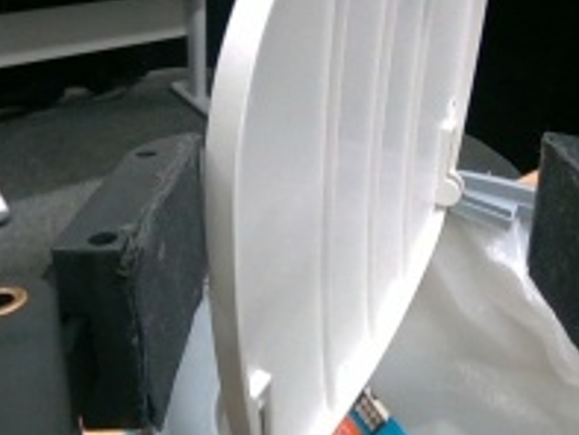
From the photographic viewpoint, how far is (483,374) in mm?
303

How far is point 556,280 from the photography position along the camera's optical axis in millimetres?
104

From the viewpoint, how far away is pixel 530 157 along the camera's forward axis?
158.2 centimetres

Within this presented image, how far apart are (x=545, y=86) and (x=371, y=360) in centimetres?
145.9

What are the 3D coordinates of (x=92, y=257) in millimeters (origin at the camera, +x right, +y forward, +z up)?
(-22, 75, -5)

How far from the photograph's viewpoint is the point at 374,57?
159mm

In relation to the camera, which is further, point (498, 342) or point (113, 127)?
point (113, 127)

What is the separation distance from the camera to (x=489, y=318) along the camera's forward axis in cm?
27.8

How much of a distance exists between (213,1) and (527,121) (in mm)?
1210

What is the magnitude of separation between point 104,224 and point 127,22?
6.842 ft

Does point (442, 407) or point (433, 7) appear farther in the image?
point (442, 407)

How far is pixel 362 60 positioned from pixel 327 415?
10.3cm

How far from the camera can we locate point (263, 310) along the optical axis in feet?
0.45

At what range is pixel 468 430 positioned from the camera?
317 mm

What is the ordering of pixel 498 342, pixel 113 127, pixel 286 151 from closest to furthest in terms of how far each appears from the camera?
pixel 286 151
pixel 498 342
pixel 113 127

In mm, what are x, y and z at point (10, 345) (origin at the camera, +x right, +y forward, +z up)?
(-29, 68, -13)

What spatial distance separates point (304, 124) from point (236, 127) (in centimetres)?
3.8

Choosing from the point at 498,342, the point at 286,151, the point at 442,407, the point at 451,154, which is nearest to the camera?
the point at 286,151

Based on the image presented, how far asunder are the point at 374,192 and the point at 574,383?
0.15 metres

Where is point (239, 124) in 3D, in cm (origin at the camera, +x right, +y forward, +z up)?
(-0.7, 9.9, 1.4)

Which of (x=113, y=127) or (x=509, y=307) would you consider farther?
(x=113, y=127)

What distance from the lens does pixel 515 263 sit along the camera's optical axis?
25.8cm

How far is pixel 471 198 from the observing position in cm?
25.7
